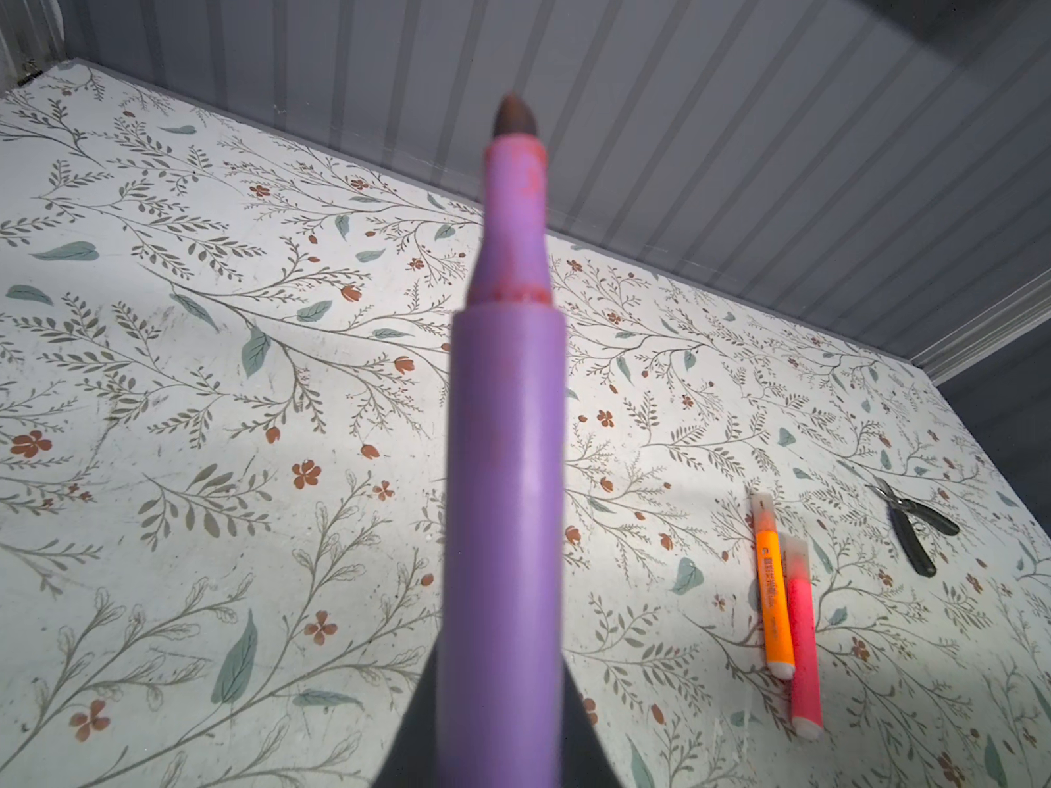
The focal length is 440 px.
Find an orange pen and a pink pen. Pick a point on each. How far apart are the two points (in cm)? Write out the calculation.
Orange pen: at (778, 646), depth ≈ 29.4 cm
Pink pen: at (804, 690), depth ≈ 27.9 cm
Offset across the image ≈ 2.0 cm
Depth offset = 29.4 - 27.9 = 1.5 cm
Distance = √(offset across the image² + depth offset²) = √(2.0² + 1.5²) = 2.5 cm
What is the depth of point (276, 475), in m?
0.25
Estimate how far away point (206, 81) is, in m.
0.45
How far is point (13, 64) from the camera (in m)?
0.39
